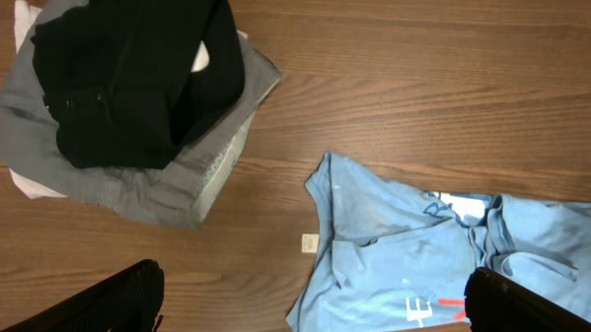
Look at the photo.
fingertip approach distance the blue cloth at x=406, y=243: 0.267 m
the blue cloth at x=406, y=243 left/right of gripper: Right
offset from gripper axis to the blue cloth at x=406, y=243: Right 0.120 m, down 0.210 m
